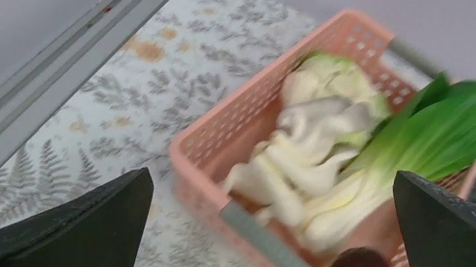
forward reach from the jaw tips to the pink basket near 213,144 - 0.152 m.
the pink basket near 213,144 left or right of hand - Left.
